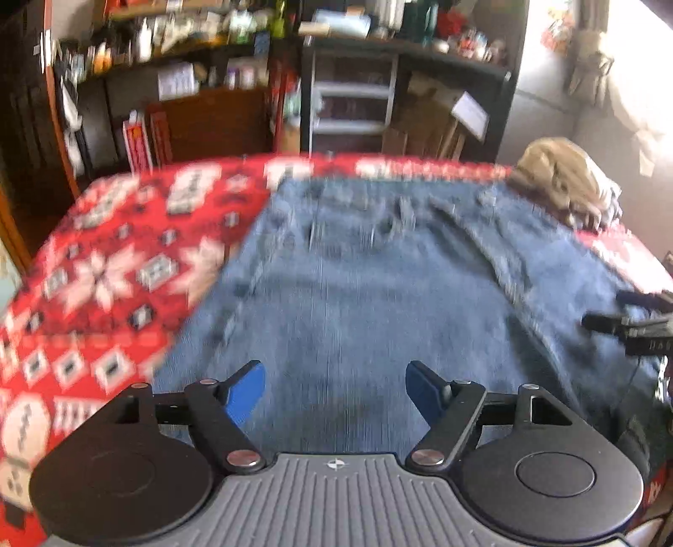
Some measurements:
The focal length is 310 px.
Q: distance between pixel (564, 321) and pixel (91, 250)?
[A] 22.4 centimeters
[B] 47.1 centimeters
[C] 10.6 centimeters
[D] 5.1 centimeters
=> B
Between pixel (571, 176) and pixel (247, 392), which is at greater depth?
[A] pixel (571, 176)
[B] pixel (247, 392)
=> A
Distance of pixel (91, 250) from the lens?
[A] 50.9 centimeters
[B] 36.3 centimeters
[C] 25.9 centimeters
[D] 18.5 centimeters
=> C
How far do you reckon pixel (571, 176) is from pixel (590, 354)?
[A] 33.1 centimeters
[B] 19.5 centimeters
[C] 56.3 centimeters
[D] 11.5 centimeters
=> A
